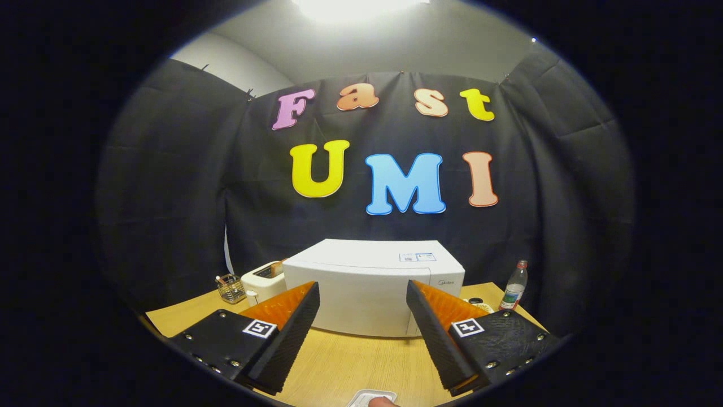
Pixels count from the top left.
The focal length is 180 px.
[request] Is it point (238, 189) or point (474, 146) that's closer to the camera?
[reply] point (474, 146)
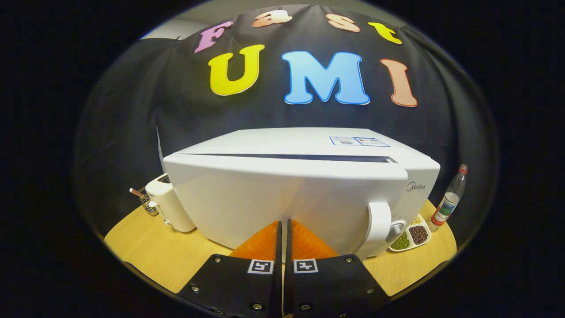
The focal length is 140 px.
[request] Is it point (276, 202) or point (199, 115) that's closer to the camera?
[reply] point (276, 202)
